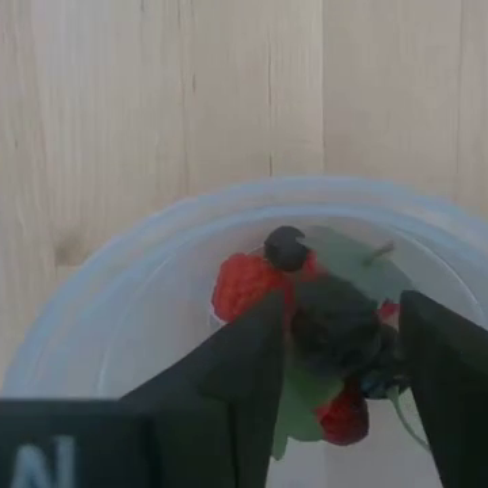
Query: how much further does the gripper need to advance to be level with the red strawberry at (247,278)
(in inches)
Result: Around 0.9 in
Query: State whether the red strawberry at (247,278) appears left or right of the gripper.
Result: Left
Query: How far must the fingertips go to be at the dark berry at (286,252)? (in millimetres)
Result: Around 32 mm
